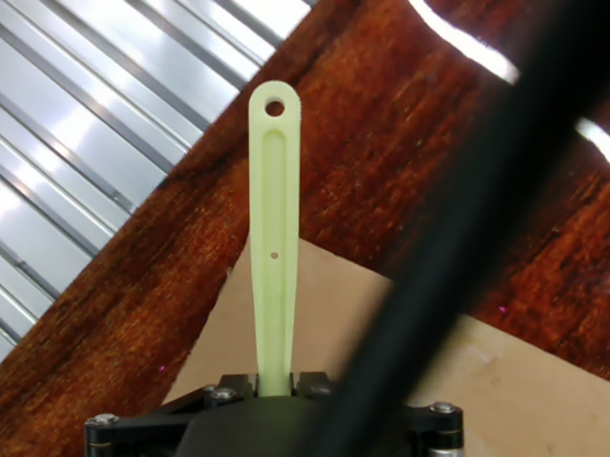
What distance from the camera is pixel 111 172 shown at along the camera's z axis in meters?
0.403

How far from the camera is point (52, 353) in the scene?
1.259 ft

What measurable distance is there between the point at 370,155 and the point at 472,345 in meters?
0.142

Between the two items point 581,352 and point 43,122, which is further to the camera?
point 43,122

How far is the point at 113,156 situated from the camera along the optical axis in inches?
15.93

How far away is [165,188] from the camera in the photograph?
0.398 metres

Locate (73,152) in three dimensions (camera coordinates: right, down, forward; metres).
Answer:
(-0.166, -0.054, 0.406)

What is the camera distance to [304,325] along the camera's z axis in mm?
377

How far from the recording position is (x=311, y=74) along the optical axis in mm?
409

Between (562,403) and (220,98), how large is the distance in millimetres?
302

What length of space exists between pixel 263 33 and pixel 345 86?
71 mm

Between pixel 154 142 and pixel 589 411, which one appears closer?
pixel 589 411

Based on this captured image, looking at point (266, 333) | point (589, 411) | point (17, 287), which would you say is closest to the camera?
point (266, 333)

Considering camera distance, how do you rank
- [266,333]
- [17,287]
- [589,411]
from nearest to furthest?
[266,333] < [589,411] < [17,287]

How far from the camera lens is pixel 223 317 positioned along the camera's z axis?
1.246 feet

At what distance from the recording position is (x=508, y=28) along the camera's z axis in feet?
1.348

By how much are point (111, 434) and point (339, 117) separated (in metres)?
0.311

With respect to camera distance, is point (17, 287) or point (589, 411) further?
point (17, 287)

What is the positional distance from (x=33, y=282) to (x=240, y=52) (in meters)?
0.219

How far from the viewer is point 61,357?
0.383 m

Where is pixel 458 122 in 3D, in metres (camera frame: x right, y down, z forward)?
(0.105, -0.073, 0.400)

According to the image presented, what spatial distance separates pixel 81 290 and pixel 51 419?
0.088m

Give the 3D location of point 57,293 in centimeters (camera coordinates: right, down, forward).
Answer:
(-17.1, 4.5, 39.1)
